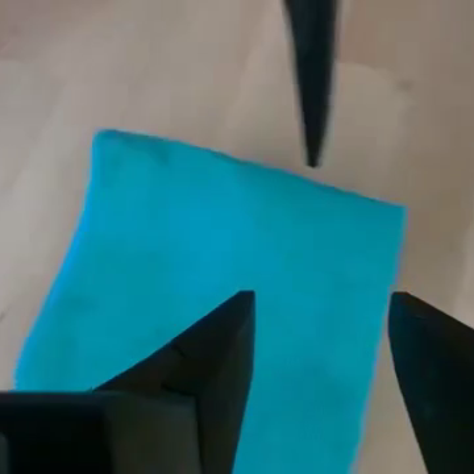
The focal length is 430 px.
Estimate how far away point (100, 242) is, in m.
0.21
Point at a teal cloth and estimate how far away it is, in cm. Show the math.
Position in the image: (207, 225)
Edge pixels: (64, 262), (374, 357)
Size in the image = sqrt((374 - 64)^2 + (357 - 262)^2) = 324 px
Actual size ≈ 15.6 cm
Distance = focal length * actual size / size in the image = 430 * 15.6 / 324 = 20.7 cm
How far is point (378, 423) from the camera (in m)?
0.19
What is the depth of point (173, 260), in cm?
20.8
